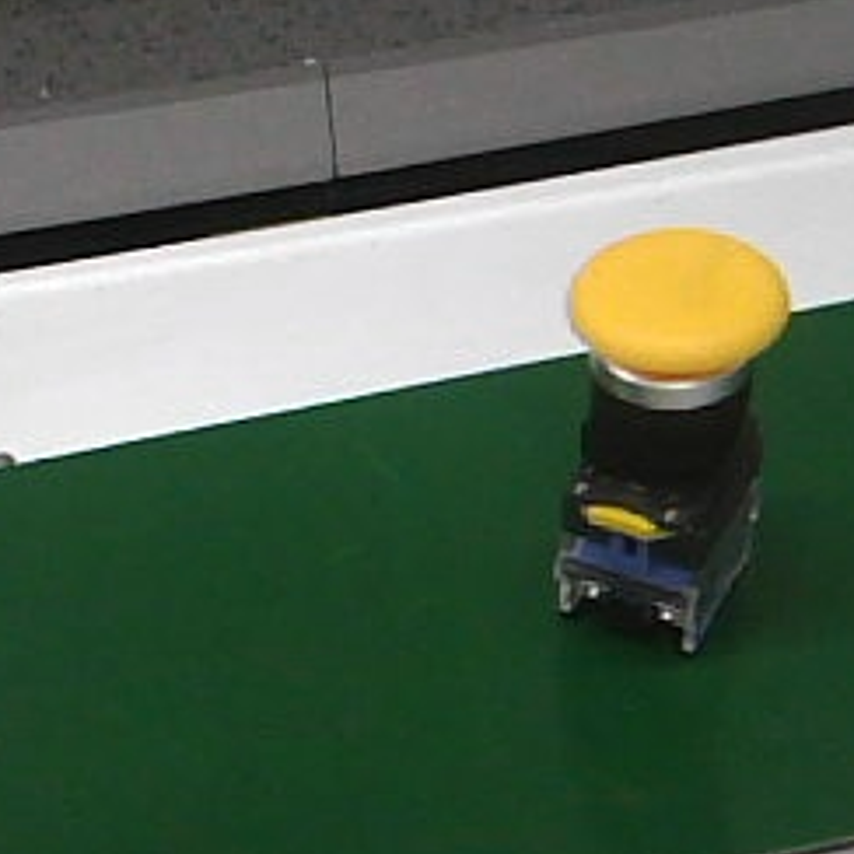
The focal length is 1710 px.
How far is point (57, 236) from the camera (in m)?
0.584
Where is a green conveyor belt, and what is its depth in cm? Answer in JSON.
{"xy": [50, 712], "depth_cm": 35.1}
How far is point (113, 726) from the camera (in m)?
0.346
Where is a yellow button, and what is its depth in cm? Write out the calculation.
Pixel: (673, 306)
Edge pixels: (572, 302), (789, 302)
Span in the image = 789 - 572 = 217 px
Physical span ~ 3.6 cm
Distance = focal length * physical span / span in the image = 1710 * 3.6 / 217 = 28.4 cm
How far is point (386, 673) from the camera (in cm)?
34.8
